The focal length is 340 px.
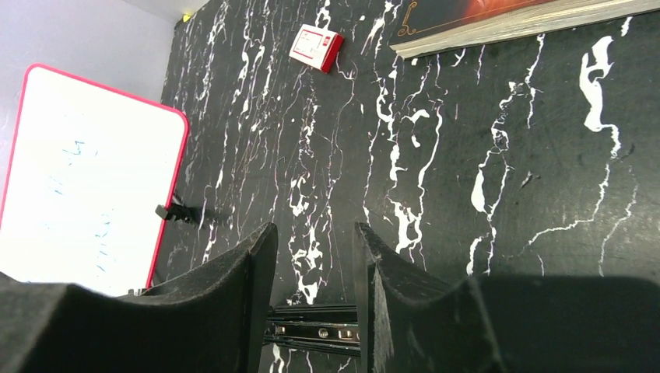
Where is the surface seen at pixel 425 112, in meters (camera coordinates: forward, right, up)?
(0.254, 0.072, 0.059)

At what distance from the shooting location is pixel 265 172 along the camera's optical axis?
0.400m

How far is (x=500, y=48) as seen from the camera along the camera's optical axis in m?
0.221

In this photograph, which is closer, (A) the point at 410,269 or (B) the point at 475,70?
(A) the point at 410,269

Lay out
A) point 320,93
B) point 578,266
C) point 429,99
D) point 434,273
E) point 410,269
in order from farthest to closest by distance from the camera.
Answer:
point 320,93, point 429,99, point 434,273, point 578,266, point 410,269

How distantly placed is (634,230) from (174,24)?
950mm

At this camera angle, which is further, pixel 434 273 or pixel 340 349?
pixel 340 349

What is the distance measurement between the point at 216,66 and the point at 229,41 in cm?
4.7

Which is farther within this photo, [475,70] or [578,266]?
[475,70]

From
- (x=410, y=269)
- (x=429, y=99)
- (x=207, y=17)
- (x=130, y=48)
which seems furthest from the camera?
(x=130, y=48)

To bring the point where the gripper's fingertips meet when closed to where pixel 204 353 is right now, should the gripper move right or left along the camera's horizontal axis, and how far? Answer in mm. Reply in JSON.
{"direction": "left", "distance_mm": 16}

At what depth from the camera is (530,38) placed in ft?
0.682

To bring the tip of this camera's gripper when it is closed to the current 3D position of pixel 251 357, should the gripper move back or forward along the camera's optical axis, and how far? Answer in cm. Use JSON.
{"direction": "back", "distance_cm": 4.8}

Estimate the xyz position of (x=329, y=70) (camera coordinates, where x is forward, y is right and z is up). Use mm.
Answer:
(346, -1, 123)

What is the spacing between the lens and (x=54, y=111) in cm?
51.9

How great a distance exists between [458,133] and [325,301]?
0.176 meters

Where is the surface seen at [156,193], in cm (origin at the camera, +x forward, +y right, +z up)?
(49.1, -25.4, -0.5)

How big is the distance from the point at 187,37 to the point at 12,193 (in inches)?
16.92

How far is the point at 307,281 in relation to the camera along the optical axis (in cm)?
31.5

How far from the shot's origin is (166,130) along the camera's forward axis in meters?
0.481

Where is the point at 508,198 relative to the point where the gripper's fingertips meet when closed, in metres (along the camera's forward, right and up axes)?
(0.052, 0.115, 0.012)

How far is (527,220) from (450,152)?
0.221 ft

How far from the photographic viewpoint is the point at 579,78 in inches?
7.29

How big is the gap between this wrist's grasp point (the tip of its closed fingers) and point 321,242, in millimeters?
164

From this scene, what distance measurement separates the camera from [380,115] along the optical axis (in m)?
0.286

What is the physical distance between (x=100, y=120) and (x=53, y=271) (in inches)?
10.37

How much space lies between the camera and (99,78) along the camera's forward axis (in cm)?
73.1
